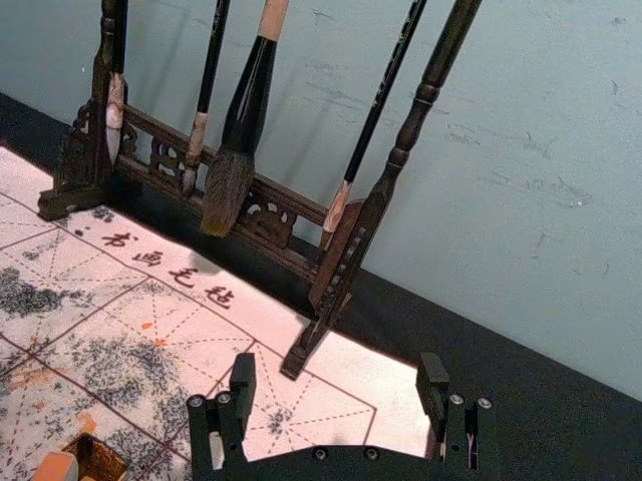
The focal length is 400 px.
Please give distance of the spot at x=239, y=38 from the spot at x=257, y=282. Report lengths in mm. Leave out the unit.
240
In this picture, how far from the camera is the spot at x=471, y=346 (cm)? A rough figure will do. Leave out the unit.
37
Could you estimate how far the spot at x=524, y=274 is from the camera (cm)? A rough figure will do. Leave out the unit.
38
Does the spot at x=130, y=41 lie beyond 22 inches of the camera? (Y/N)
N
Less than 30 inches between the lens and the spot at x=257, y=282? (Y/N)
Y
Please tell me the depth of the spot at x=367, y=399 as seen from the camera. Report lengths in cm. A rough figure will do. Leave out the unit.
28
